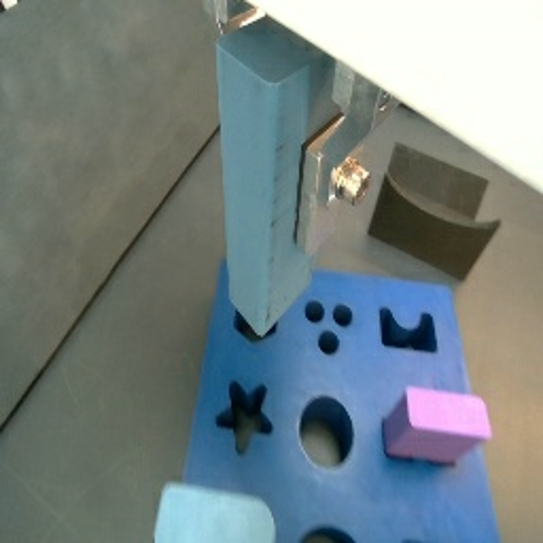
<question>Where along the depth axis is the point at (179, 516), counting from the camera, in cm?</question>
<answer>The point at (179, 516) sits about 14.8 centimeters away.</answer>
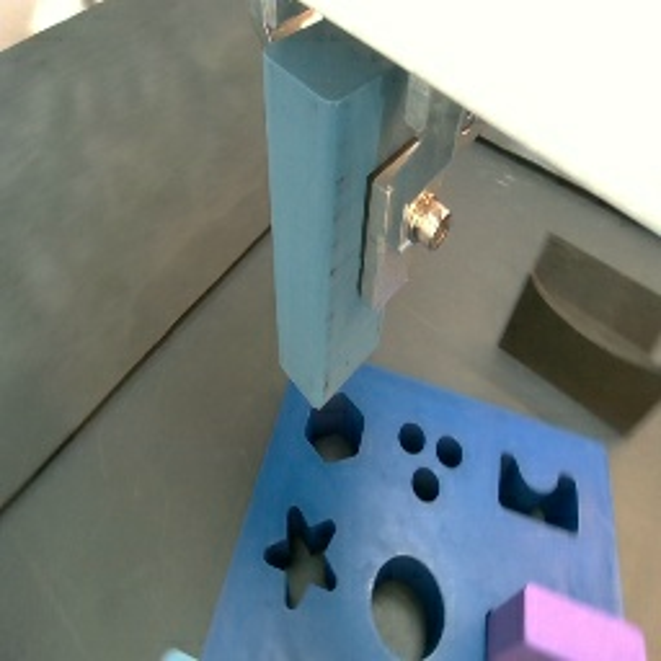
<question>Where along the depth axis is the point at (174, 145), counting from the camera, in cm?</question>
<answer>The point at (174, 145) sits about 38.8 centimeters away.</answer>
